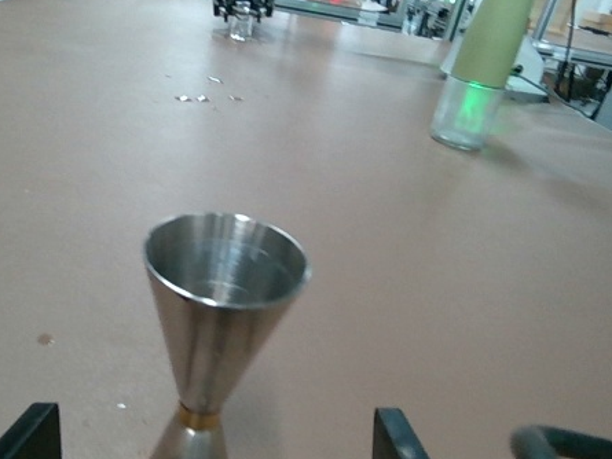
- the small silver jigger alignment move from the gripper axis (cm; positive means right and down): +0, -5
